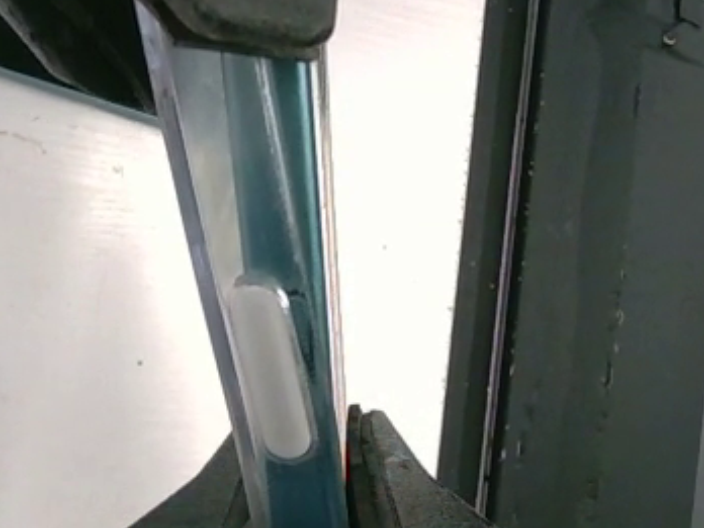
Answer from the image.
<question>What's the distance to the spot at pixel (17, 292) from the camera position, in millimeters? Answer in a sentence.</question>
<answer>Relative to the camera, the spot at pixel (17, 292) sits at a depth of 345 millimeters.</answer>
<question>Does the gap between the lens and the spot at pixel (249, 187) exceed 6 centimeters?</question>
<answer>Yes</answer>
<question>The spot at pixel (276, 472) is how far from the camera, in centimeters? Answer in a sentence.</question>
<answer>Measured from the camera, the spot at pixel (276, 472) is 9.2 centimeters away.</answer>
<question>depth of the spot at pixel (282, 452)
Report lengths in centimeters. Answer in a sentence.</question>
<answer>In camera coordinates, the spot at pixel (282, 452) has a depth of 9.1 centimeters.</answer>
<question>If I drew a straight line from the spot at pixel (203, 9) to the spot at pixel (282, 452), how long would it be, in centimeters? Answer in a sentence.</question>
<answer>The direct distance between the spot at pixel (203, 9) and the spot at pixel (282, 452) works out to 4.9 centimeters.</answer>
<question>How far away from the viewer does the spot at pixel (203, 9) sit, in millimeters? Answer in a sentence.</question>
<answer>The distance between the lens and the spot at pixel (203, 9) is 69 millimeters.</answer>
